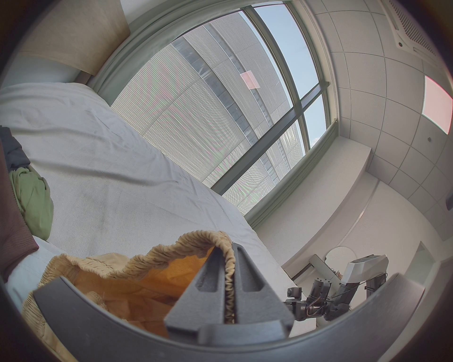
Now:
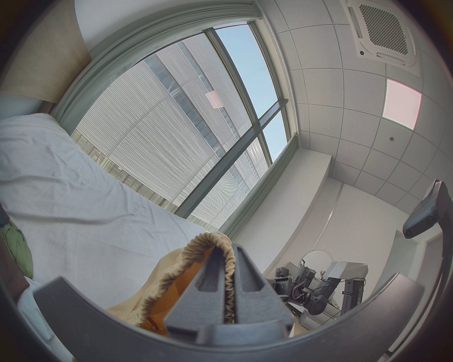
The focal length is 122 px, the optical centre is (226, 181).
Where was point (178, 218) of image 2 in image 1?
[215, 194]
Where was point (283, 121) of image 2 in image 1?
[323, 106]
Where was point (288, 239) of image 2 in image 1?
[319, 229]
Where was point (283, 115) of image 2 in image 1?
[324, 99]
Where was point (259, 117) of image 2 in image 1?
[300, 97]
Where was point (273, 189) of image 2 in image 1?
[309, 176]
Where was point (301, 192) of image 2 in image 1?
[338, 183]
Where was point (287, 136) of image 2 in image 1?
[327, 121]
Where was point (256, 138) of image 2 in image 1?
[295, 123]
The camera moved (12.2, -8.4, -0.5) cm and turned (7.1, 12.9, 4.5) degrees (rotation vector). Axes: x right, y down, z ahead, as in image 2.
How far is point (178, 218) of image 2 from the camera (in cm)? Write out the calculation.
Match in image 1: (215, 194)
Lens distortion: small
With the camera's turn undone = (215, 194) rotated by (-7.1, -12.9, -4.5) degrees = (187, 213)
Shift in x = 187 - 178 = 9 px, too small to triangulate
Estimated depth ≈ 121.1 cm
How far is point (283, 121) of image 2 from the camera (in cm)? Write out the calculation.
Match in image 1: (323, 106)
Lens distortion: too large to triangulate
Estimated depth ≈ 223.1 cm
